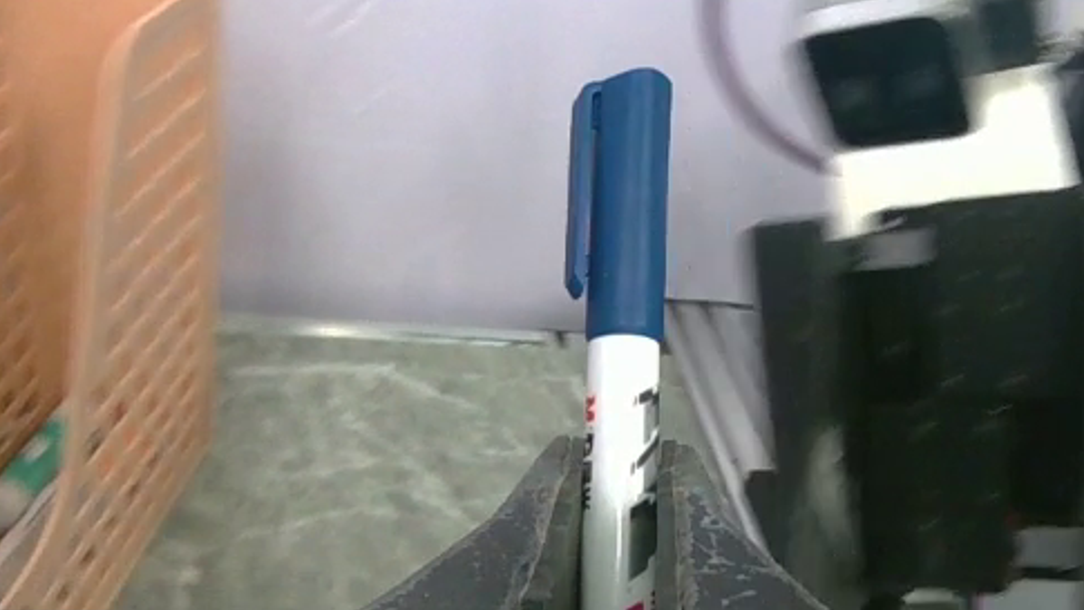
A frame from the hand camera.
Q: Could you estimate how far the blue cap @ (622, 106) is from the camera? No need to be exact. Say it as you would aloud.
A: one hundred thirty-eight millimetres
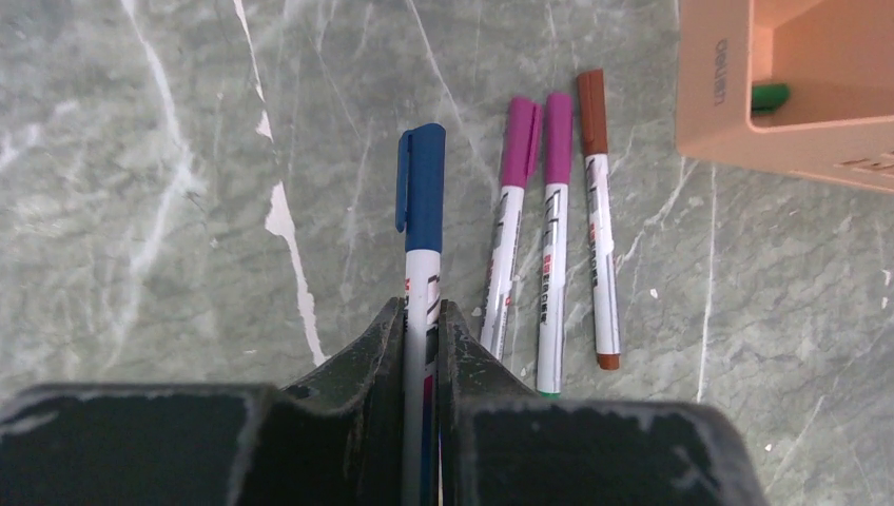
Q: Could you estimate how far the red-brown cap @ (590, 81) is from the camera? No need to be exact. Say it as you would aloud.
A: two hundred eleven millimetres
